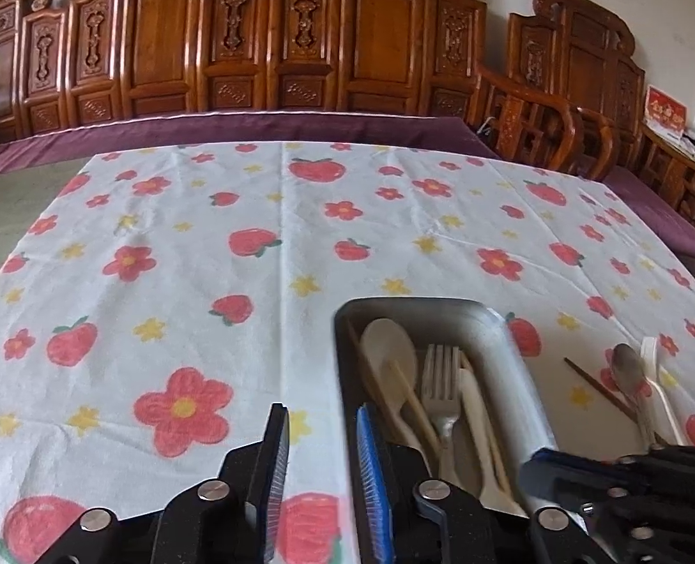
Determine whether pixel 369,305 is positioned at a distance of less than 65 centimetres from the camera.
Yes.
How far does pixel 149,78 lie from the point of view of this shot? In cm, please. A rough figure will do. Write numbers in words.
One hundred three centimetres.
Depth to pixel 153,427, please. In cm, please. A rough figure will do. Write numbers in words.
Twenty-two centimetres.
